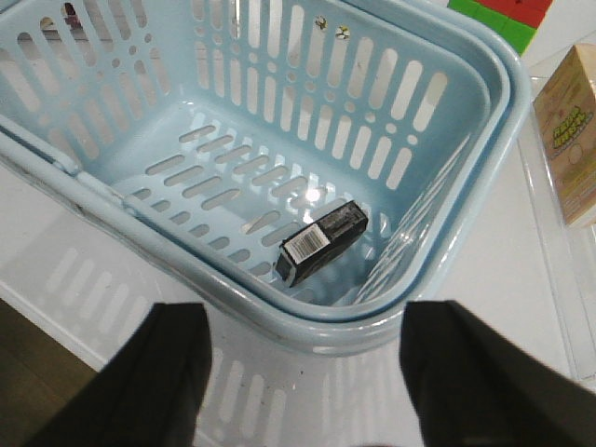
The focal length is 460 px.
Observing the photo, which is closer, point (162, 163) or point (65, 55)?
point (65, 55)

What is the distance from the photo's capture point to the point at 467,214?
0.217 metres

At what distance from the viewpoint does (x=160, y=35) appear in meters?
0.395

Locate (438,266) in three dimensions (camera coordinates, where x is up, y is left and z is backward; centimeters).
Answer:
(-2.4, -6.3, -20.3)

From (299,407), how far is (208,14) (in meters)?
0.321

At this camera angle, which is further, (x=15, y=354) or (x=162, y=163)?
(x=15, y=354)

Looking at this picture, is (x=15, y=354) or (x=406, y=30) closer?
(x=406, y=30)

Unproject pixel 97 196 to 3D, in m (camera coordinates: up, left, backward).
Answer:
(0.007, 0.089, -0.208)

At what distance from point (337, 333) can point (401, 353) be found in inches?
2.90

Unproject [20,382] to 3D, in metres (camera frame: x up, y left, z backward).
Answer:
(-0.394, 0.636, -1.073)

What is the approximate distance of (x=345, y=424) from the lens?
1.115 ft

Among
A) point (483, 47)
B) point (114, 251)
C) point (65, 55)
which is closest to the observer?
point (483, 47)

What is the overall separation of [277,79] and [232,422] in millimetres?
274

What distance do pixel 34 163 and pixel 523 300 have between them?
38.0 centimetres

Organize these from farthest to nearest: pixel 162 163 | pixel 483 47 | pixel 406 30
pixel 162 163
pixel 406 30
pixel 483 47

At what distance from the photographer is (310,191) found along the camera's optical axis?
1.411 feet

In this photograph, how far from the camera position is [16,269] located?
38.0 centimetres

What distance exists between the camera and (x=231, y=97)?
0.443m

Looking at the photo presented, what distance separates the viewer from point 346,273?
0.390 metres

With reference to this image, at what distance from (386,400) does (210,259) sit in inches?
8.74

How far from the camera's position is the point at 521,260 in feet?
1.369

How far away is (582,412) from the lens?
0.069 m

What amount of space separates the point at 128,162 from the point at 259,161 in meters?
0.122
